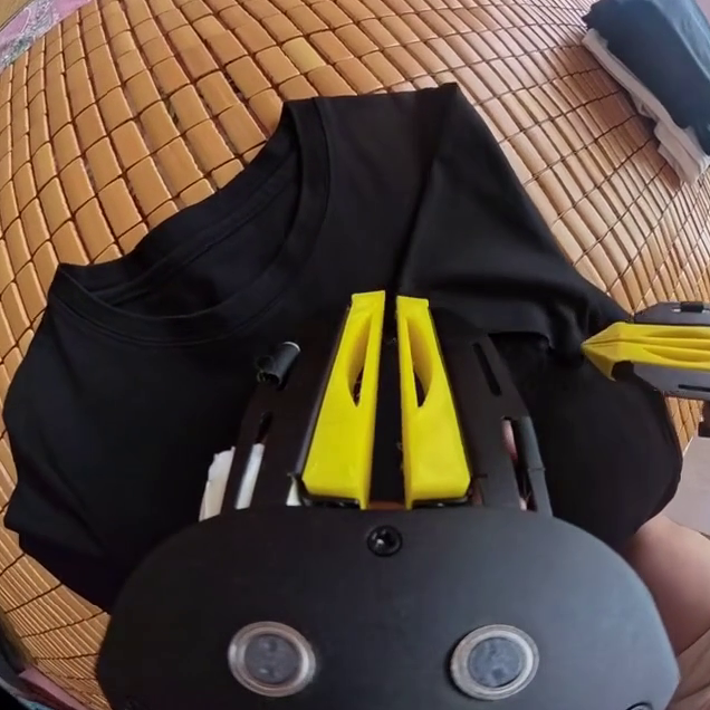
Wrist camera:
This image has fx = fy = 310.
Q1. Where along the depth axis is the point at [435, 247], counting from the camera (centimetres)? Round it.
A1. 18

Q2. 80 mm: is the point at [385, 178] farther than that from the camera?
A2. Yes

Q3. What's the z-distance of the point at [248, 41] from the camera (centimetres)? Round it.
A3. 15

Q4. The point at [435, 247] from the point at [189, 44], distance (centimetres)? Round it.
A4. 25

